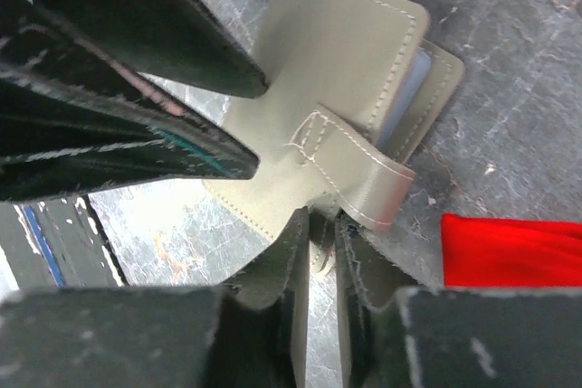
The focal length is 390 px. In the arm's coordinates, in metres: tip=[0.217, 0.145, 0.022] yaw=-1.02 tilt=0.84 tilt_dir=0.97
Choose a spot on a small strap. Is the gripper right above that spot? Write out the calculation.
Small strap: pixel (367, 180)
Where the gripper would land: (342, 206)
Gap right in the image ≈ 0.025 m
Gap up in the image ≈ 0.018 m
Image right, in the arm's axes = (cos(yaw), sin(yaw)) = (cos(-1.02), sin(-1.02)) = (0.523, -0.852)
Image up, in the arm's axes = (-sin(yaw), cos(yaw)) = (0.852, 0.523)
Move = gap right × image right + gap up × image up = 0.025 × (0.523, -0.852) + 0.018 × (0.852, 0.523) = (0.028, -0.012) m
Target = tip + move = (0.217, 0.145) + (0.028, -0.012) = (0.245, 0.133) m
Length of the move = √(0.028² + (-0.012)²) = 0.030 m
Lined up (within 0.02 m)? 0.030 ≥ 0.02, so no
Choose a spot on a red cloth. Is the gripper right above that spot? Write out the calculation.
Red cloth: pixel (503, 252)
Where the gripper would land: (342, 206)
Gap right in the image ≈ 0.063 m
Gap up in the image ≈ -0.006 m
Image right, in the arm's axes = (cos(yaw), sin(yaw)) = (cos(-1.02), sin(-1.02)) = (0.523, -0.852)
Image up, in the arm's axes = (-sin(yaw), cos(yaw)) = (0.852, 0.523)
Move = gap right × image right + gap up × image up = 0.063 × (0.523, -0.852) + (-0.006) × (0.852, 0.523) = (0.028, -0.057) m
Target = tip + move = (0.217, 0.145) + (0.028, -0.057) = (0.245, 0.088) m
Length of the move = √(0.028² + (-0.057)²) = 0.064 m
Lined up (within 0.02 m)? 0.064 ≥ 0.02, so no
